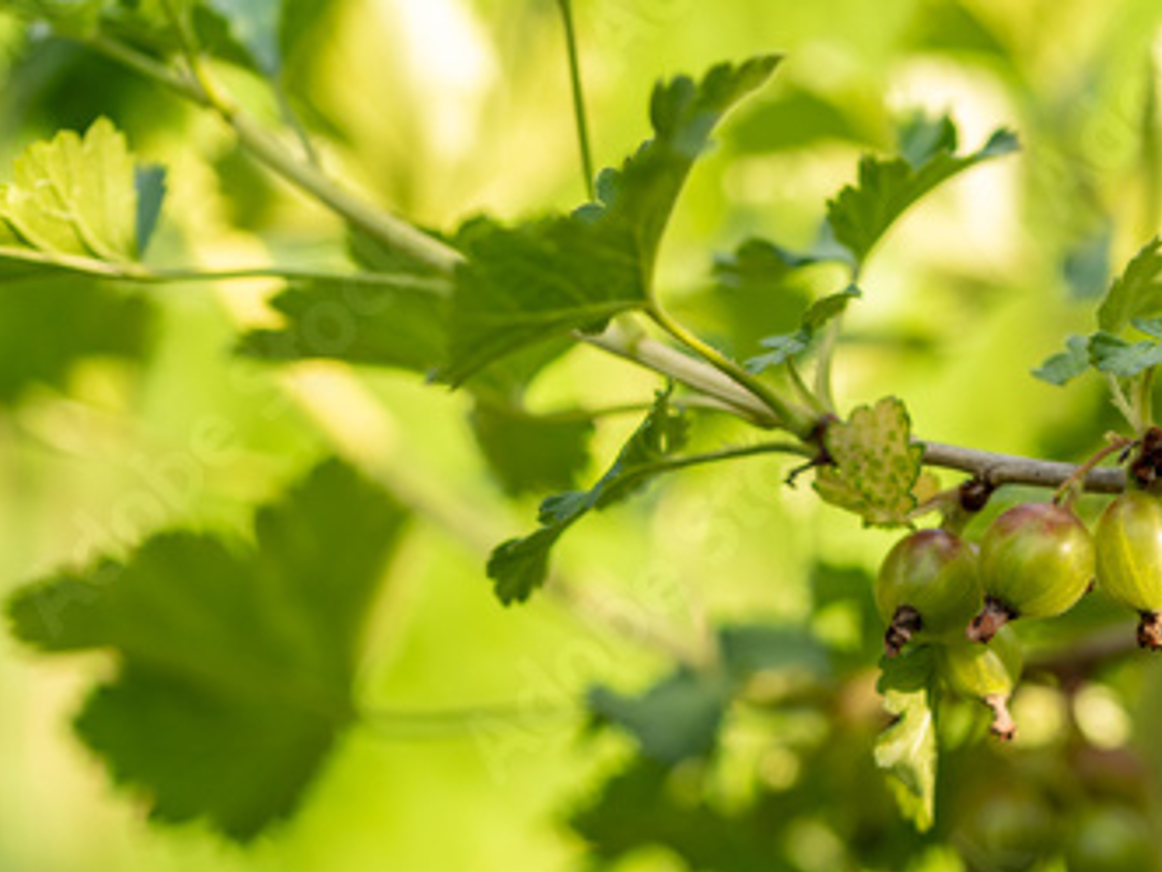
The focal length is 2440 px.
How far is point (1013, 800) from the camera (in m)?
0.358
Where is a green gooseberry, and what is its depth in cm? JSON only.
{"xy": [1146, 562], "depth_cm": 27.6}
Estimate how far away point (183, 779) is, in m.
0.414
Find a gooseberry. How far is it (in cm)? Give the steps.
Position in the image: (1034, 565)
Edge pixels: (971, 635), (1076, 516)
Apparent span = √((1076 - 971)² + (635 - 516)²) = 159 px
Physical span ≈ 1.8 cm
Depth = focal length × physical span / apparent span = 2440 × 1.8 / 159 = 27.6 cm
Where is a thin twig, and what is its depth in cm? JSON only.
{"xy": [792, 418], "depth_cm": 29.1}
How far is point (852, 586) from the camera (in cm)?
38.9
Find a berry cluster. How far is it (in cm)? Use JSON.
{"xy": [1030, 586], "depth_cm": 27.5}
